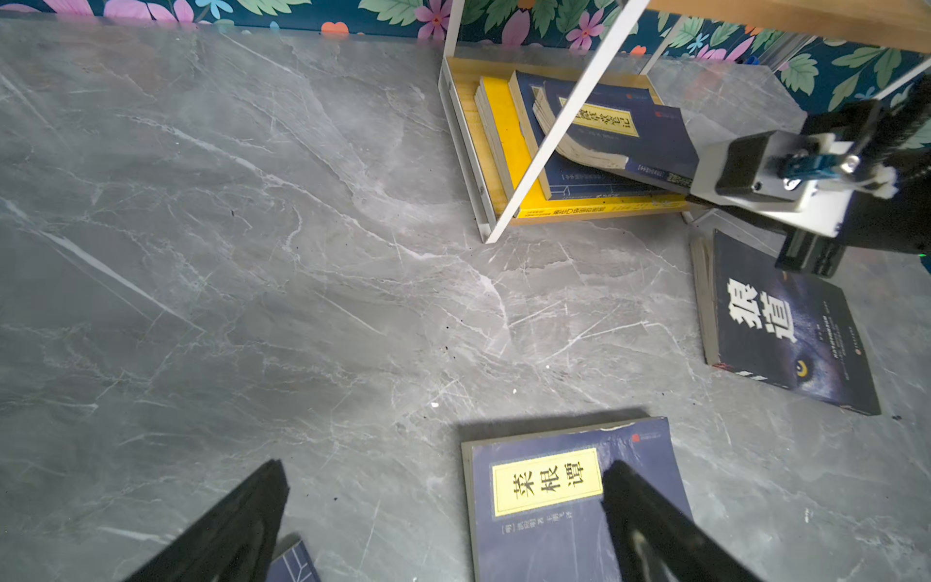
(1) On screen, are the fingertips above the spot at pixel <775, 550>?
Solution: yes
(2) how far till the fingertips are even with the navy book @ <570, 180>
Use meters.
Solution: 0.246
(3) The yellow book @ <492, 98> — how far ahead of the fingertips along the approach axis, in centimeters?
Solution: 30.0
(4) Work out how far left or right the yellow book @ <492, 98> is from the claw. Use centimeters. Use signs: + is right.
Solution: 4.2
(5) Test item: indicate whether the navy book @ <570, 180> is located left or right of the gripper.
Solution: right
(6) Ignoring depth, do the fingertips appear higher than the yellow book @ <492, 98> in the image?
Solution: no
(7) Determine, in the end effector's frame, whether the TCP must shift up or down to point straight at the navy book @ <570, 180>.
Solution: up
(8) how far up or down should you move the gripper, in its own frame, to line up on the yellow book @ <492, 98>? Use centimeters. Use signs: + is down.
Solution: -10.3
